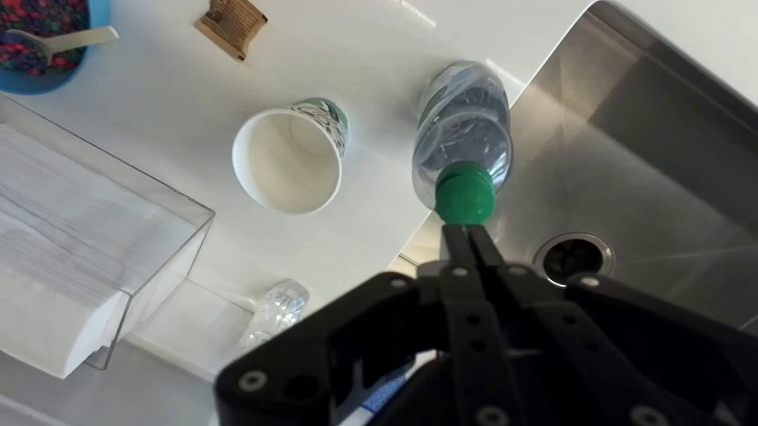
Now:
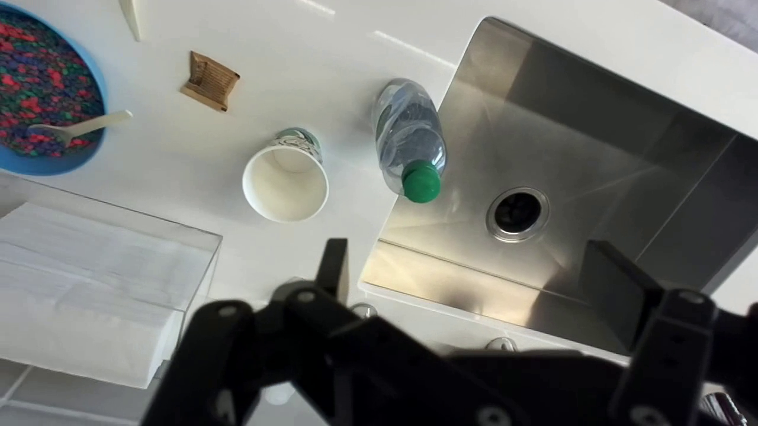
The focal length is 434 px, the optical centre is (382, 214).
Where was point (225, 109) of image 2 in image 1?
[242, 57]
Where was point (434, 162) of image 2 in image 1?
[491, 171]
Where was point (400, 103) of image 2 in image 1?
[459, 84]
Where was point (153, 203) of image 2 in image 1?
[143, 156]
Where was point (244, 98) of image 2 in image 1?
[269, 50]
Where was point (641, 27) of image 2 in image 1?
out of view
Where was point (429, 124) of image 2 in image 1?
[495, 116]
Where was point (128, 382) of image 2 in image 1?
[42, 365]
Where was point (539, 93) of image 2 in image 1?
[633, 124]
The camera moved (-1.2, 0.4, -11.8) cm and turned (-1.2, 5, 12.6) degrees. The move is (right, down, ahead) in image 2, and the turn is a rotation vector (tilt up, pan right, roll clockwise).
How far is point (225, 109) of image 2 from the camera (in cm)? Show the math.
Match in image 1: (242, 57)
Lens distortion: small
With the camera's turn undone = (242, 57) rotated by (1.2, -5, -12.6) degrees = (164, 81)
Shift in x = 164 - 225 = -61 px
Pixels from centre = 164 - 382 = -218 px
Depth = (focal length * move right - pixels from centre * move ahead) / shift = (434 * (-1.2) - (-218) * (-11.8)) / (-61) = (-520.8 - 2572.4) / (-61) = -3093.2 / (-61) = 50.7 cm
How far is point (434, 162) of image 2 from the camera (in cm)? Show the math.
Match in image 1: (491, 171)
Lens distortion: small
With the camera's turn undone = (491, 171) rotated by (1.2, -5, -12.6) degrees = (439, 144)
Shift in y = 144 - 162 = -18 px
Pixels from centre = 144 - 214 = -70 px
Depth = (focal length * move down - pixels from centre * move ahead) / shift = (434 * 0.4 - (-70) * (-11.8)) / (-18) = (173.6 - 826) / (-18) = -652.4 / (-18) = 36.2 cm
